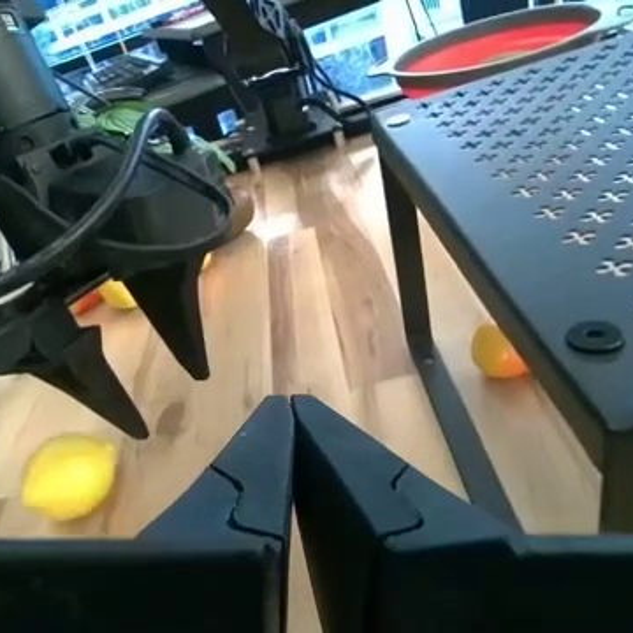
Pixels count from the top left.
[request] Suppose someone pokes the yellow lemon seen at (69, 473) so it slides right in the picture; does it go toward the centre or away from the centre of the frame?
[reply] toward the centre
[request] In the horizontal range covered by the yellow lemon seen at (69, 473) and the small round orange fruit seen at (496, 357), is the yellow lemon seen at (69, 473) at the right or left end?
[reply] left
